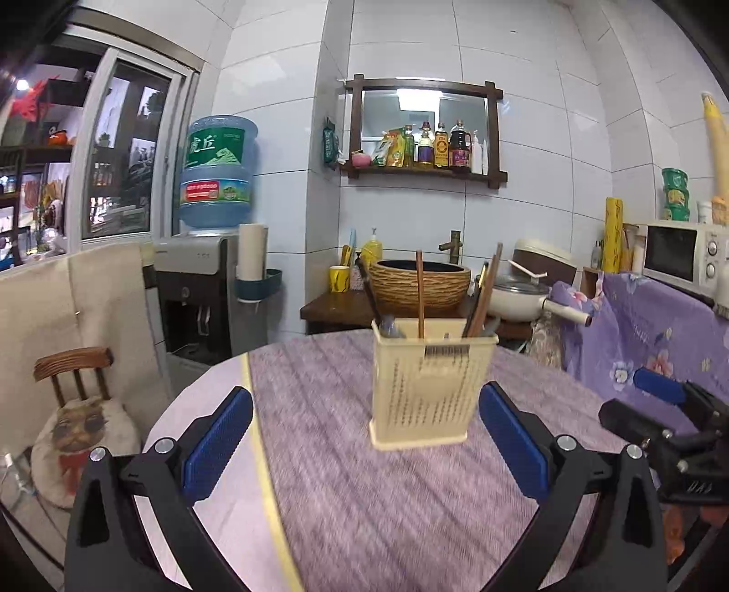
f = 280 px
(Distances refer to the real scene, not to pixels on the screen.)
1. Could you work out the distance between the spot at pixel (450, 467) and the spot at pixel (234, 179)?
0.923 meters
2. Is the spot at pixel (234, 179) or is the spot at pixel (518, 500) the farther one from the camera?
the spot at pixel (234, 179)
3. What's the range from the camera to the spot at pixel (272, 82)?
0.798 meters
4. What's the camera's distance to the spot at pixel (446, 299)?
0.915 meters
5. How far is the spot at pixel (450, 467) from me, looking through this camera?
0.290 meters
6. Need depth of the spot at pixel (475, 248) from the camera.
1.226 meters
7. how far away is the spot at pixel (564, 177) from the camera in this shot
1.034 meters
